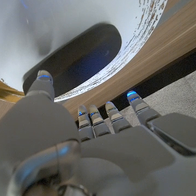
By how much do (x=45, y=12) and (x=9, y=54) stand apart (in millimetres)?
64

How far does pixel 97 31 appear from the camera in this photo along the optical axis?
160mm

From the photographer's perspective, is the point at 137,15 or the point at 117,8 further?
the point at 137,15

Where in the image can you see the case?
[78, 57]

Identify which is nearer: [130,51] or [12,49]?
[12,49]

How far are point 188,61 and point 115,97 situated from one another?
0.222m

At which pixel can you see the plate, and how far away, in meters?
(18, 27), 0.113 meters

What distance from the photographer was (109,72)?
27.1 centimetres

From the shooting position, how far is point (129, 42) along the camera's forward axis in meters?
0.218

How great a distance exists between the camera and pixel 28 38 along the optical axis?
128mm

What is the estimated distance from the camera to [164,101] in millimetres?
394

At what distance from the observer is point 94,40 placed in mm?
157

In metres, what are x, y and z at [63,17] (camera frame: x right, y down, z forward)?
(-0.038, -0.081, 0.131)

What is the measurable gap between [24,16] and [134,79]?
357mm

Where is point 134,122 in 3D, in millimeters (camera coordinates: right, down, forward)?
(115, 76, 428)

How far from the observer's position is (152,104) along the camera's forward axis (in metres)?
0.408

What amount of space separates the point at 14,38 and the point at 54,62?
0.055m

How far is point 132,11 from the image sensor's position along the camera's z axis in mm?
168
